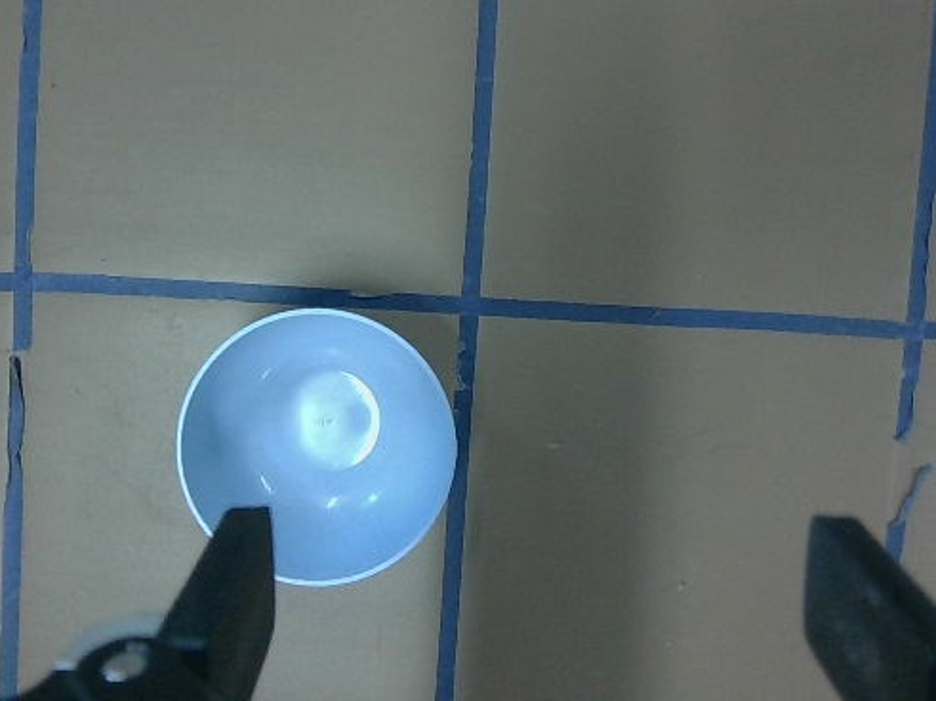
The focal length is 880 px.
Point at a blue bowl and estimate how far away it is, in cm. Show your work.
Pixel: (315, 416)
Edges: (202, 369), (435, 518)
Apparent size = √((435 − 202)² + (518 − 369)²) = 277 px
Physical size ≈ 13.6 cm
Depth = focal length × physical size / apparent size = 880 × 13.6 / 277 = 43.2 cm
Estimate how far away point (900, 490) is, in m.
0.482
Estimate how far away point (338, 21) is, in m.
0.470
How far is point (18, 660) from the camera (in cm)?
49.2
